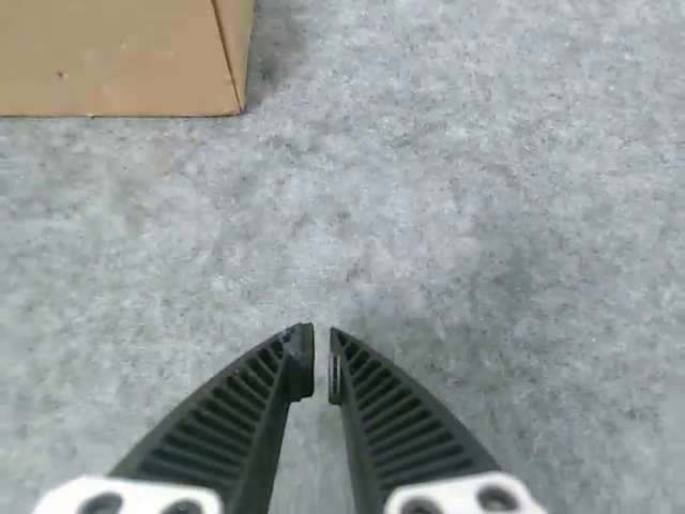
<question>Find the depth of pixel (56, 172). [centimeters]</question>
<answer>19.6 cm.</answer>
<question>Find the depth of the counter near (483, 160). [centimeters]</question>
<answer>21.0 cm.</answer>
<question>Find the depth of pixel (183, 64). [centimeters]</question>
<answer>18.6 cm.</answer>
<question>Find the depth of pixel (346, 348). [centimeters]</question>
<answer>12.1 cm.</answer>
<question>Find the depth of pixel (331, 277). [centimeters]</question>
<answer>18.3 cm.</answer>
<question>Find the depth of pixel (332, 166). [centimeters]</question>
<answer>20.5 cm.</answer>
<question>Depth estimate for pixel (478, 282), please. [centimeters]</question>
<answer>18.6 cm.</answer>
